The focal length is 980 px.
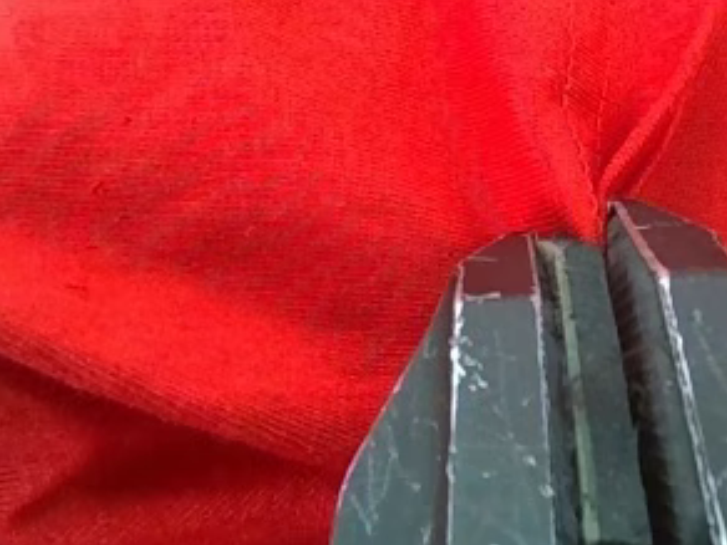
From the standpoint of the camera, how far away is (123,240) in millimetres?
104

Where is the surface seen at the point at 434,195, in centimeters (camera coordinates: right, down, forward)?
(0.7, -0.8, 10.2)

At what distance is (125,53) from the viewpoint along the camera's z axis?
0.356ft

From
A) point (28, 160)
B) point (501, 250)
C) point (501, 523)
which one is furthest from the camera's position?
point (28, 160)

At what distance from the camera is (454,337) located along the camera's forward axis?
0.070 meters

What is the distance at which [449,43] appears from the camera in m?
0.108

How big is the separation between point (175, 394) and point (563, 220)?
0.130ft

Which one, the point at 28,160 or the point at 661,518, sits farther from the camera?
the point at 28,160

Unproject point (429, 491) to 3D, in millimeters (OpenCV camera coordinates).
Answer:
(4, 13, 62)

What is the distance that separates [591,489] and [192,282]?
0.052 metres

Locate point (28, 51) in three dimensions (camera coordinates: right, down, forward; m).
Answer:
(-0.035, -0.024, 0.108)

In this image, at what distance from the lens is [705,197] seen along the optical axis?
0.341 feet

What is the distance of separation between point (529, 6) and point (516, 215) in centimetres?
2.5

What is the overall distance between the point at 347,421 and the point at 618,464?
1.32 inches

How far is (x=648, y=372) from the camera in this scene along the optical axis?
67 mm

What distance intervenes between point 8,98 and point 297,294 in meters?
0.037

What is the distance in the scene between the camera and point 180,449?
0.317 ft

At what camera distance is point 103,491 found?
9.7cm

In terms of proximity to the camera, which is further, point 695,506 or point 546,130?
point 546,130

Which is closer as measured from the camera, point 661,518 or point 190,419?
point 661,518

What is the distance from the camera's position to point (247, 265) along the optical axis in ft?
0.333

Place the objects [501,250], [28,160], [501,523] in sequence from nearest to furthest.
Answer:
1. [501,523]
2. [501,250]
3. [28,160]
